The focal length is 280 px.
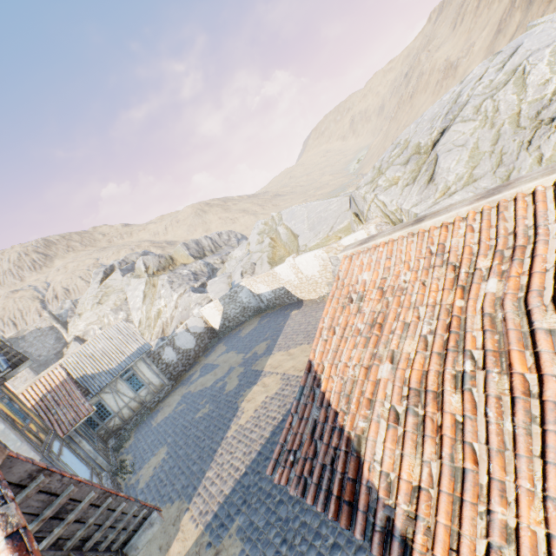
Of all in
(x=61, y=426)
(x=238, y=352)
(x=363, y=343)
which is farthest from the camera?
(x=238, y=352)

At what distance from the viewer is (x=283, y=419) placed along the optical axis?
9992mm

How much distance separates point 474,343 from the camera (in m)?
2.94

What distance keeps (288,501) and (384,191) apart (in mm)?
12688

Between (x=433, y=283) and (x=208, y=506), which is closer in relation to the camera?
(x=433, y=283)

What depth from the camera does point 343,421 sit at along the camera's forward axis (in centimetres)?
362

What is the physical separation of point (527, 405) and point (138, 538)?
5.84 metres

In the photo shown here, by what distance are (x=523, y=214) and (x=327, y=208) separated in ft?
59.5

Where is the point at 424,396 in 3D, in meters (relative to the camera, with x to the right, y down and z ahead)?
(1.61, 1.30, 3.06)

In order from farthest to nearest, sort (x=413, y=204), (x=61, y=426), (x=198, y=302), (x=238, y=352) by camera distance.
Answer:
1. (x=198, y=302)
2. (x=238, y=352)
3. (x=61, y=426)
4. (x=413, y=204)

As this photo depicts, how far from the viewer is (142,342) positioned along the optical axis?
2064 centimetres

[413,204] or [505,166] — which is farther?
[413,204]

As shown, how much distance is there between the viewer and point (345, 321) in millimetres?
4738

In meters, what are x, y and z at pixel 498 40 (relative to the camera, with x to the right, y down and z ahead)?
(32.93, -35.52, 41.56)

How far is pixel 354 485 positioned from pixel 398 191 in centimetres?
1242

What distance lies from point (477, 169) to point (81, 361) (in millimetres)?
24951

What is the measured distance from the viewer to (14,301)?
245 ft

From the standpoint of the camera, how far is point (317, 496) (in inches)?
130

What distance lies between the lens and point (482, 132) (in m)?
10.6

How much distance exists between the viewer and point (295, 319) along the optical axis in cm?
1758

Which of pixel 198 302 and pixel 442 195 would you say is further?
pixel 198 302

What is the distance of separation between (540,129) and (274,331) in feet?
49.4

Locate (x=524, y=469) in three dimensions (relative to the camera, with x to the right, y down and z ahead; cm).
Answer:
(187, 145, 211)
